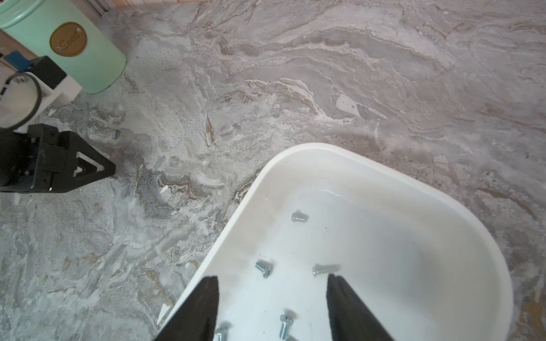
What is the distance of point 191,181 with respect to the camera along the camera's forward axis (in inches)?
11.42

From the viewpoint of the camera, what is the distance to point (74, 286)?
280 mm

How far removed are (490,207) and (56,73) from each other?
468 millimetres

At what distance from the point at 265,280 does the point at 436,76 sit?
0.931 ft

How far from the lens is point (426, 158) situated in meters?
0.218

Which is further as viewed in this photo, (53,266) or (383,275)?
(53,266)

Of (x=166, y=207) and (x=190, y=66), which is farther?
(x=190, y=66)

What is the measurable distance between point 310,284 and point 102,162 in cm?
29.9

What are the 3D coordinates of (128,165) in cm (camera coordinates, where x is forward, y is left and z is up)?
(33.6, 22.2, 0.7)

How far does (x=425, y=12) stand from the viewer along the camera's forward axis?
0.938 ft

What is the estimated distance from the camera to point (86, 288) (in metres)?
0.274

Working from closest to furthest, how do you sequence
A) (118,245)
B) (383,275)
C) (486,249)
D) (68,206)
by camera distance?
(486,249) → (383,275) → (118,245) → (68,206)

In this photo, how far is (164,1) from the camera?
55.4cm

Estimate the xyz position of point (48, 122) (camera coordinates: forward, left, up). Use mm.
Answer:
(455, 470, 95)

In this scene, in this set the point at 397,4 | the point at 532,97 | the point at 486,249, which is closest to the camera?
the point at 486,249

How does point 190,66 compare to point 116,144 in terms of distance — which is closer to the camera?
point 116,144

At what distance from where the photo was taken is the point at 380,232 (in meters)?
0.202

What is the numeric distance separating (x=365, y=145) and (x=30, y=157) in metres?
0.350

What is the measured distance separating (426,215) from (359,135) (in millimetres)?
108

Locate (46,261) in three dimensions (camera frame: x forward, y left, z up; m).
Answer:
(0.309, 0.315, -0.119)

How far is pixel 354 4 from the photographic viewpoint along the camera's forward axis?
1.084 feet

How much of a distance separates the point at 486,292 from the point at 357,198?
103 mm

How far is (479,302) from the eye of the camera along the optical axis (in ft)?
0.430
